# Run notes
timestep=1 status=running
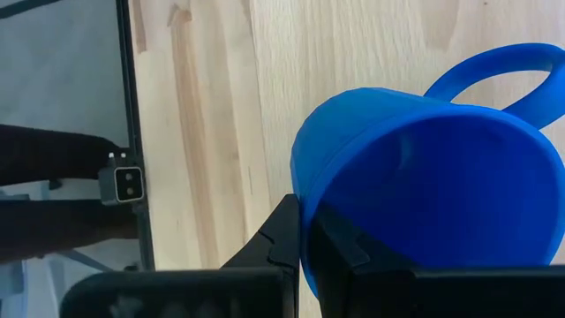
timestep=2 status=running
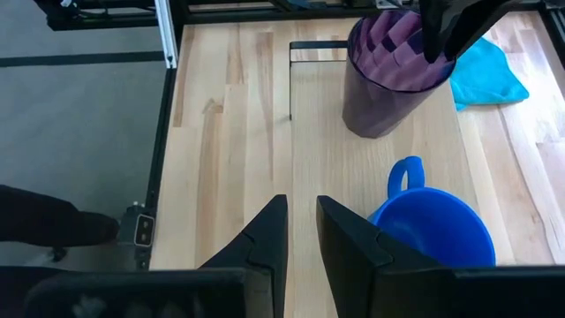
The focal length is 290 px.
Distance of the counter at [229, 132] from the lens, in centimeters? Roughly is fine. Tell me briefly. The counter at [229, 132] appears at a camera distance of 51 cm.
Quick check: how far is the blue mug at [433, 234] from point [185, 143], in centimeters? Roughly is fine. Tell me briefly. The real-world distance between the blue mug at [433, 234] and point [185, 143] is approximately 40 cm.
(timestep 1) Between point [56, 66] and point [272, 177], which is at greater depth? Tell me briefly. Of point [56, 66] and point [272, 177], the camera is farther from point [56, 66].
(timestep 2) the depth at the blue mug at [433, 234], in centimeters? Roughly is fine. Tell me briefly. The blue mug at [433, 234] appears at a camera distance of 25 cm.
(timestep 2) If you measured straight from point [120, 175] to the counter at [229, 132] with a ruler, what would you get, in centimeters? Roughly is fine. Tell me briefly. The estimated distance from the counter at [229, 132] to point [120, 175] is 115 cm.
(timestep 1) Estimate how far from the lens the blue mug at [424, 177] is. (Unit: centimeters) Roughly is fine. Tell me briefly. In camera coordinates, the blue mug at [424, 177] has a depth of 15 cm.
